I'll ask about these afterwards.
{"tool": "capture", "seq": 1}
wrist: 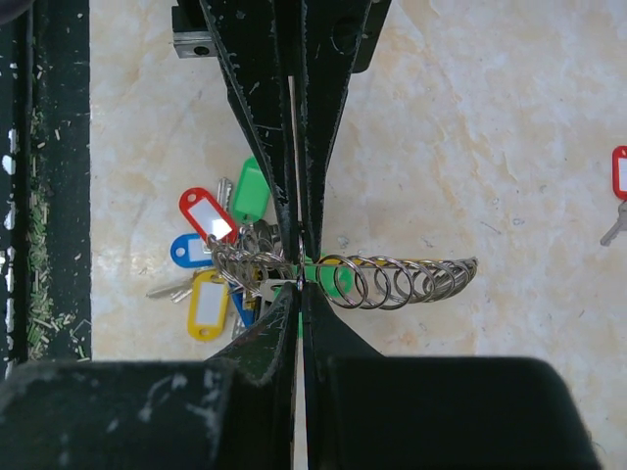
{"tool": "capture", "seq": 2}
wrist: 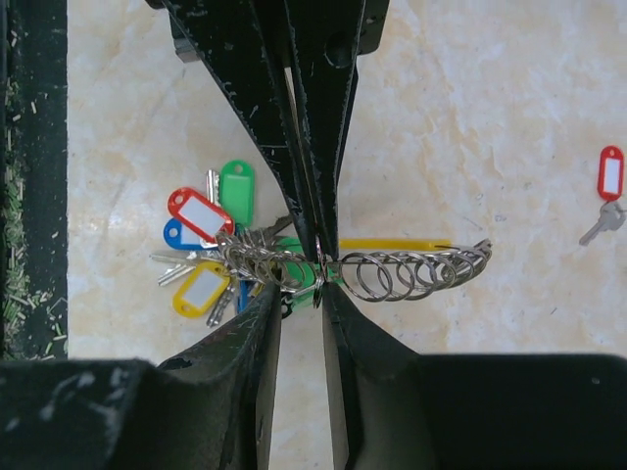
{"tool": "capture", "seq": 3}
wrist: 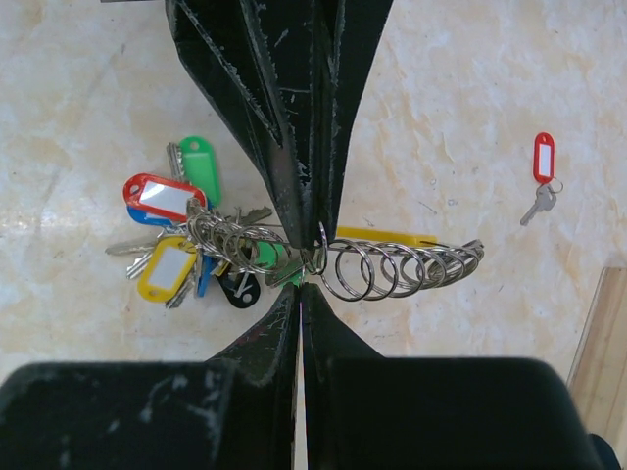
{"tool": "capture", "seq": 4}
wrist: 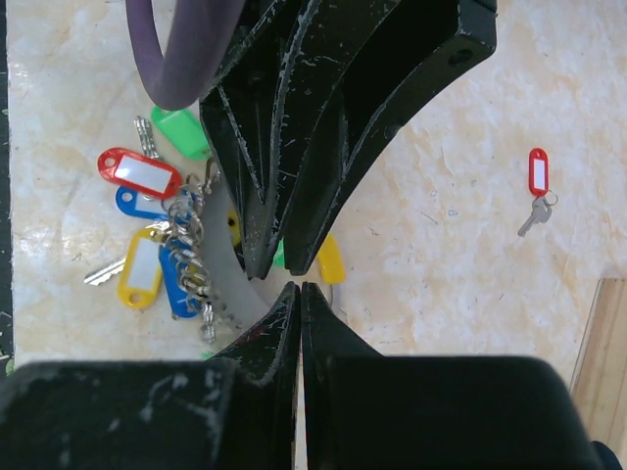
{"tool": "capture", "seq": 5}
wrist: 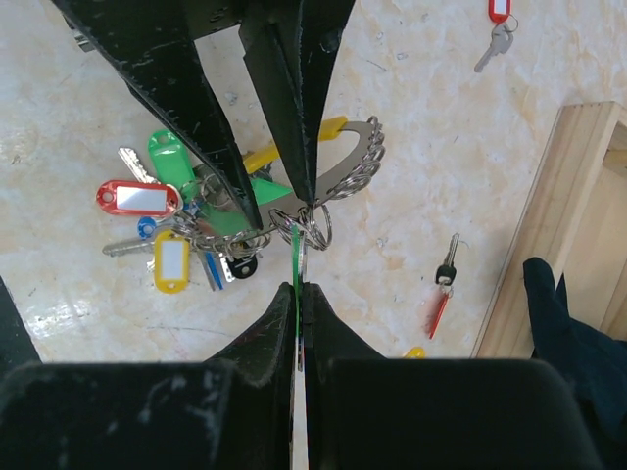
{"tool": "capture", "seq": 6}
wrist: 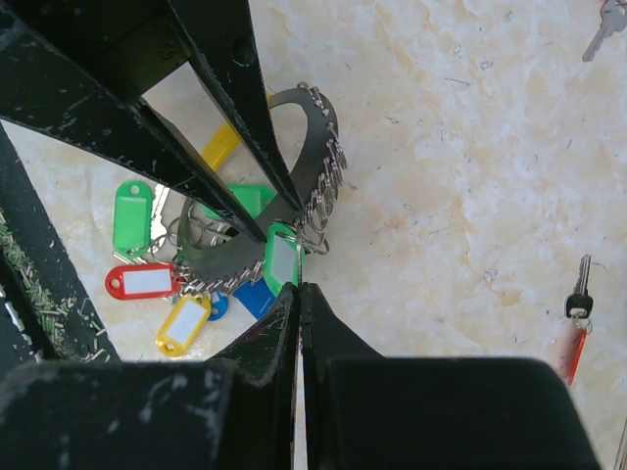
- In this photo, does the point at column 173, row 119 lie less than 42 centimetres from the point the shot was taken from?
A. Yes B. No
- A
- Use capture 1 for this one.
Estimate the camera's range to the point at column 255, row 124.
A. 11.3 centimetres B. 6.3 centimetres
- A
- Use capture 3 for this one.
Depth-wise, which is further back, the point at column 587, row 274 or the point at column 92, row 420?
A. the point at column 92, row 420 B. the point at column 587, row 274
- B
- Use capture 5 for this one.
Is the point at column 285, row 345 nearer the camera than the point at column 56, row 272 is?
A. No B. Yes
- B
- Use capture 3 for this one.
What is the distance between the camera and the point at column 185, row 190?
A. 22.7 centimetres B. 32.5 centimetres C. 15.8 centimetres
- A
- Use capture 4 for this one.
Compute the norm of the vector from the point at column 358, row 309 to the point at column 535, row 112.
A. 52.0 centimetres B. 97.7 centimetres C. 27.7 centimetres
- C
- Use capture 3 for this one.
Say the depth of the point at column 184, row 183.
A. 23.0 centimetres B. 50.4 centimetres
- A
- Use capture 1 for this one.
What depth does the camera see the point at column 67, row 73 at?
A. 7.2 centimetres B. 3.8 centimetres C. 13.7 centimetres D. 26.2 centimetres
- D
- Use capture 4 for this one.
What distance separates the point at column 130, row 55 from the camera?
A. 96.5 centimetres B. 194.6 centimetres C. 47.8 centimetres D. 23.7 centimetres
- D
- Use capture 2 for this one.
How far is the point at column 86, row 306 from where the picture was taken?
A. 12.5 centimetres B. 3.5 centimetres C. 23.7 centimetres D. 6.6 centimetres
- C
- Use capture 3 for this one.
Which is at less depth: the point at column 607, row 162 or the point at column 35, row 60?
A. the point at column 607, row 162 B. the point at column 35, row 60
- B
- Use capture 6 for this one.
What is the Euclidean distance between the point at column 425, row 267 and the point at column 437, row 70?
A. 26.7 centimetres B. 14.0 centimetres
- B
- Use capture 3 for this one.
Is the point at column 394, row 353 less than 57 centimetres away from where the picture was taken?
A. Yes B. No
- A
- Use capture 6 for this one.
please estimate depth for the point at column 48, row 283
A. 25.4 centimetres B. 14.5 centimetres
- A
